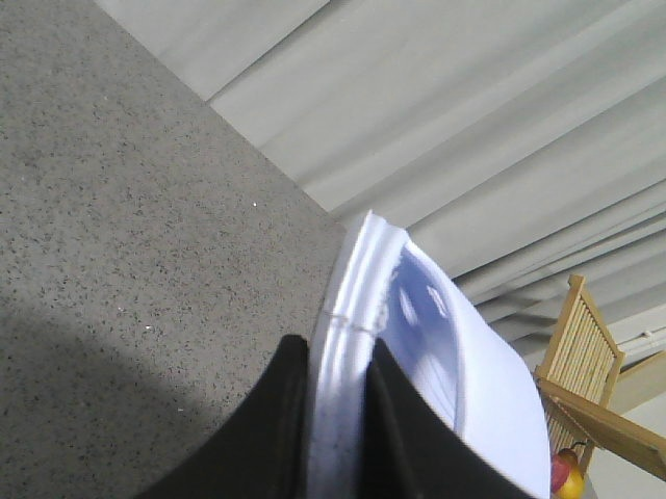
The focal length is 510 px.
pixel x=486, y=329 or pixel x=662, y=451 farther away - pixel x=662, y=451
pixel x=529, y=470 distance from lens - 0.134 m
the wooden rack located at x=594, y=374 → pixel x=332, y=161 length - 0.794 m
